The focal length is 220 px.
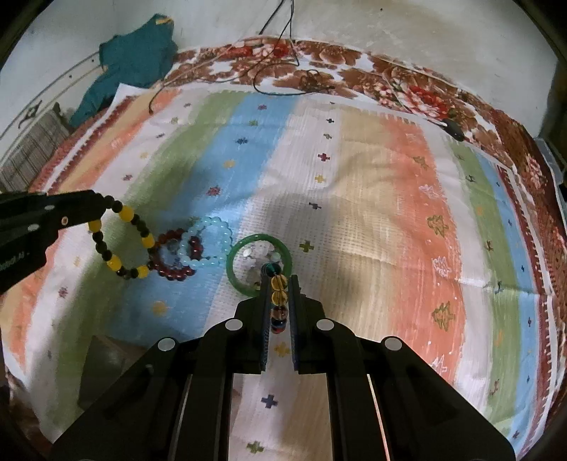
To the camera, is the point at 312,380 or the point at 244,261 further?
the point at 244,261

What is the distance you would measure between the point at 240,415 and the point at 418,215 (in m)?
0.333

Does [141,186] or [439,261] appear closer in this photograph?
[439,261]

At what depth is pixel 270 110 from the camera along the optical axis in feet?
1.316

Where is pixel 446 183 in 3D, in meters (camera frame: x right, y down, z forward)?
(0.303, -0.090, 0.315)

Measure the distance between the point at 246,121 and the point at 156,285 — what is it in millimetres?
331

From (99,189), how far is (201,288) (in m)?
0.299

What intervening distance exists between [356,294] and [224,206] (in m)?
0.192

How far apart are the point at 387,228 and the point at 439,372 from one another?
200mm

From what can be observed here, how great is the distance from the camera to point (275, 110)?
1.323 feet

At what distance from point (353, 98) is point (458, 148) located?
0.298 m

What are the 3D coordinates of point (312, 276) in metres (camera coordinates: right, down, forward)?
(0.031, 0.047, 0.227)

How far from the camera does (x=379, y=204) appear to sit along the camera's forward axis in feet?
0.910

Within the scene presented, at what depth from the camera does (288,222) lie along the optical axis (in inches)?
10.28

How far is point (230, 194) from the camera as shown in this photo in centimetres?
28.6

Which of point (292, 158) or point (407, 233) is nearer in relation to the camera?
point (407, 233)

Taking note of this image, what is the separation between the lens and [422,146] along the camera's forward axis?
1.201 ft

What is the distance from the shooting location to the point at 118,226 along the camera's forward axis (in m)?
0.254

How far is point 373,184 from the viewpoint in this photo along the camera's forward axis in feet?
0.975

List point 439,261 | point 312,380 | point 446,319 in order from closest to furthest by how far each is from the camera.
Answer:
1. point 312,380
2. point 446,319
3. point 439,261

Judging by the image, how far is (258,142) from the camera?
0.345 meters

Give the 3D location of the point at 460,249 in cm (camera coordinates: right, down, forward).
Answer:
(26.3, 2.6, 24.5)

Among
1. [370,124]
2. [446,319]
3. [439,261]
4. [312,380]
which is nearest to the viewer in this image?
[312,380]
